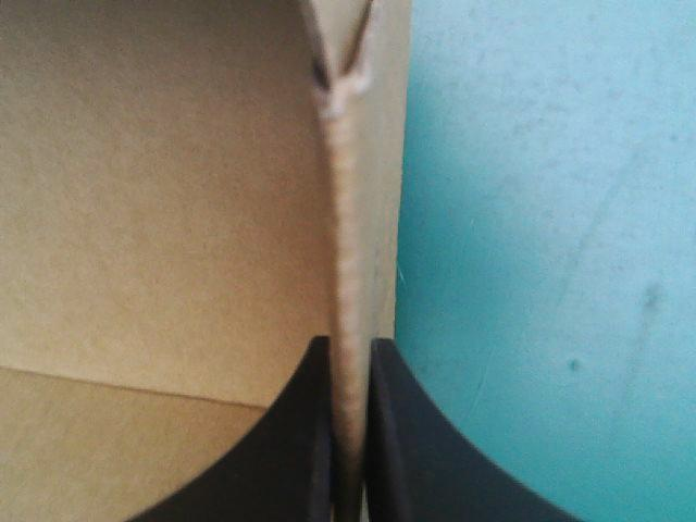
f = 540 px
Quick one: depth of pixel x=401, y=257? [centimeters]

21.9 centimeters

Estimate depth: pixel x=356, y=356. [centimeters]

9.4 centimeters

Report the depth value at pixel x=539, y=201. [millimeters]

207 millimeters

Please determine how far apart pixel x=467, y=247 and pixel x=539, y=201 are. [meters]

0.032 meters

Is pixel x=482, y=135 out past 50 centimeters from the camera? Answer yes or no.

no

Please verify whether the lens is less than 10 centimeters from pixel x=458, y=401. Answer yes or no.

no

